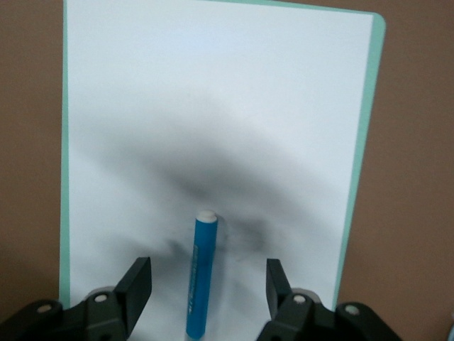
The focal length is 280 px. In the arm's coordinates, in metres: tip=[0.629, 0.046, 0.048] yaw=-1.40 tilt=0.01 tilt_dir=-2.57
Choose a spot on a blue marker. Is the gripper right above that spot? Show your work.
Blue marker: pixel (207, 220)
Where the gripper would land: (213, 248)
Error right in the picture: about -0.004 m
Error up in the picture: about 0.020 m
Picture right, in the arm's axes = (cos(yaw), sin(yaw)) = (cos(-1.40), sin(-1.40)) = (0.170, -0.985)
Picture up, in the arm's axes = (-sin(yaw), cos(yaw)) = (0.985, 0.170)
Move = error right * picture right + error up * picture up = -0.004 * (0.170, -0.985) + 0.020 * (0.985, 0.170) = (0.019, 0.007) m
Target = tip + move = (0.629, 0.046) + (0.019, 0.007) = (0.648, 0.053) m
Length of the move = sqrt(0.019^2 + 0.007^2) = 0.02025 m
Lined up (within 0.02 m)? 0.02025 >= 0.02, so no
